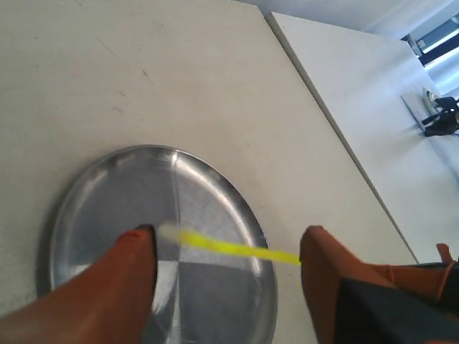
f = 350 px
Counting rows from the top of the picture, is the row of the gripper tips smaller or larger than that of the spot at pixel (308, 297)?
smaller

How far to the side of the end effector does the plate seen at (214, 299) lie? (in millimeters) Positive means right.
-18

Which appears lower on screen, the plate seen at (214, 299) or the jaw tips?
the plate seen at (214, 299)

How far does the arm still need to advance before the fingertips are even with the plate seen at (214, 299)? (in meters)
0.210

